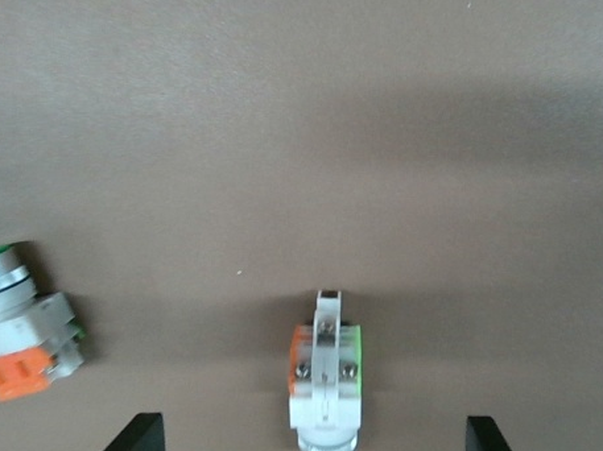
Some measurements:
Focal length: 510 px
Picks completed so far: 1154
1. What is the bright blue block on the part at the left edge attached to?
The block is orange, not blue
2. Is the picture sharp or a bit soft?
A bit soft
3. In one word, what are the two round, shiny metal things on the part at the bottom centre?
Screws
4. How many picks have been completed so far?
1154 picks
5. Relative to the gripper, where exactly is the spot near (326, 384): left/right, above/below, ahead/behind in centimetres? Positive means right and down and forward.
(0.2, -0.4, 4.5)
